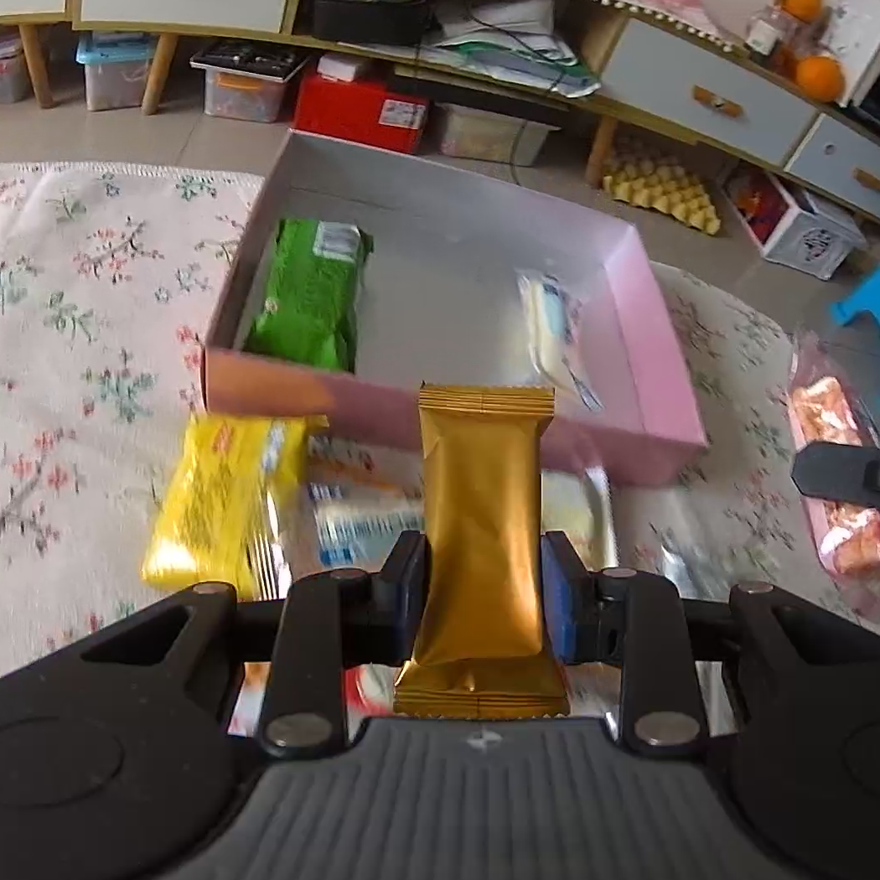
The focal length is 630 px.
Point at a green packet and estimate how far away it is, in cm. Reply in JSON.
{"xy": [308, 319], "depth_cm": 27.1}
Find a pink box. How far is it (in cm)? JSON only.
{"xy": [437, 308], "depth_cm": 37.2}
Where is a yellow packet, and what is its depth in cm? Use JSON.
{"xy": [228, 504], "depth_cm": 22.3}
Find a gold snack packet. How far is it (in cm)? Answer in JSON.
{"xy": [479, 660], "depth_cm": 13.1}
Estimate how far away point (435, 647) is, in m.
0.133
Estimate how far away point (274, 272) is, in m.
0.284
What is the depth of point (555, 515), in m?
0.292
